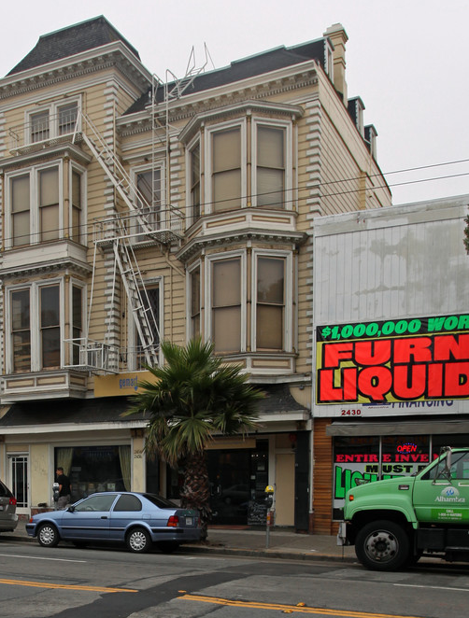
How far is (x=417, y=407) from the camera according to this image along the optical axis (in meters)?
18.9

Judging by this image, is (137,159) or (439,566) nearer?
(439,566)

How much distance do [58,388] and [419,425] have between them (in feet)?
35.0

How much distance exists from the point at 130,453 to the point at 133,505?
666cm

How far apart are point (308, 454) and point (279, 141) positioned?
27.9 feet

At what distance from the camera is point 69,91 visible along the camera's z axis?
2497 cm

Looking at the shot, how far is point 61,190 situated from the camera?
2394cm

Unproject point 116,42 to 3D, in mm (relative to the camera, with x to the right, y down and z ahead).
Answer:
(-3638, -8216, 23677)

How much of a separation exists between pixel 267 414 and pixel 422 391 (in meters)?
3.89

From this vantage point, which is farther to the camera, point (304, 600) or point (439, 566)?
point (439, 566)

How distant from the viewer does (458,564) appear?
14818 mm

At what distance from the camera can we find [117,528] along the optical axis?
54.1 ft

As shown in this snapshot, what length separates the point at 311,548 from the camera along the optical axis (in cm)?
1701

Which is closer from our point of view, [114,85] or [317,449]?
[317,449]

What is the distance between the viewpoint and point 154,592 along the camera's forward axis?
1037 cm

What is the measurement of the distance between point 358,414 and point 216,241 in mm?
5957

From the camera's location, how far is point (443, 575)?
13015mm

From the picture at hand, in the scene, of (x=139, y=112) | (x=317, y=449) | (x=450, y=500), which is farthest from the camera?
(x=139, y=112)

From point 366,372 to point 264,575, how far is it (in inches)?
326

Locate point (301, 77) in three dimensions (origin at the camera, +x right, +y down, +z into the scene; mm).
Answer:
(1859, -6432, 21550)

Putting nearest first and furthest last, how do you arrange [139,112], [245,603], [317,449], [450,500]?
[245,603] → [450,500] → [317,449] → [139,112]

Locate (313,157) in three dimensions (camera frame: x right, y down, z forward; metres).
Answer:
(2.17, -4.17, 21.35)

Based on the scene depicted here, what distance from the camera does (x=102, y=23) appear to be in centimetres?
2590
